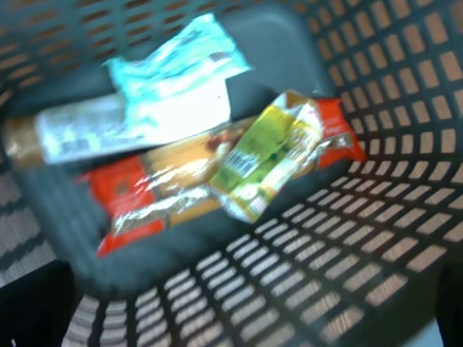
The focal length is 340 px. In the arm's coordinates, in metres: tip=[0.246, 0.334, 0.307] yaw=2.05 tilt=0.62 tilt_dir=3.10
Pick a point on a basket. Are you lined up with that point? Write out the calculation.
Basket: pixel (441, 45)
Going straight down, the gripper lands at: (160, 209)
Error right in the picture ≈ 0.216 m
Error up in the picture ≈ 0.145 m
Picture right, in the arm's axes = (cos(yaw), sin(yaw)) = (cos(2.05), sin(2.05)) = (-0.461, 0.887)
Picture up, in the arm's axes = (-sin(yaw), cos(yaw)) = (-0.887, -0.461)
Move = error right × picture right + error up × picture up = 0.216 × (-0.461, 0.887) + 0.145 × (-0.887, -0.461) = (-0.228, 0.125) m
Target = tip + move = (0.246, 0.334) + (-0.228, 0.125) = (0.018, 0.459) m
Distance to move = √((-0.228)² + 0.125²) = 0.260 m
Lined up (within 0.02 m)? 0.260 ≥ 0.02, so no
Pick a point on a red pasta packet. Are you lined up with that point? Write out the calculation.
Red pasta packet: pixel (136, 181)
Going straight down, the gripper lands at: (160, 209)
Error right in the picture ≈ -0.023 m
Error up in the picture ≈ 0.027 m
Picture right, in the arm's axes = (cos(yaw), sin(yaw)) = (cos(2.05), sin(2.05)) = (-0.461, 0.887)
Picture up, in the arm's axes = (-sin(yaw), cos(yaw)) = (-0.887, -0.461)
Move = error right × picture right + error up × picture up = -0.023 × (-0.461, 0.887) + 0.027 × (-0.887, -0.461) = (-0.013, -0.033) m
Target = tip + move = (0.246, 0.334) + (-0.013, -0.033) = (0.233, 0.301) m
Distance to move = √((-0.013)² + (-0.033)²) = 0.035 m
Lined up (within 0.02 m)? 0.035 ≥ 0.02, so no
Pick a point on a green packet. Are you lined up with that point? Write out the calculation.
Green packet: pixel (276, 145)
Going straight down, the gripper lands at: (160, 209)
Error right in the picture ≈ 0.106 m
Error up in the picture ≈ 0.065 m
Picture right, in the arm's axes = (cos(yaw), sin(yaw)) = (cos(2.05), sin(2.05)) = (-0.461, 0.887)
Picture up, in the arm's axes = (-sin(yaw), cos(yaw)) = (-0.887, -0.461)
Move = error right × picture right + error up × picture up = 0.106 × (-0.461, 0.887) + 0.065 × (-0.887, -0.461) = (-0.107, 0.064) m
Target = tip + move = (0.246, 0.334) + (-0.107, 0.064) = (0.139, 0.398) m
Distance to move = √((-0.107)² + 0.064²) = 0.125 m
Lined up (within 0.02 m)? 0.125 ≥ 0.02, so no
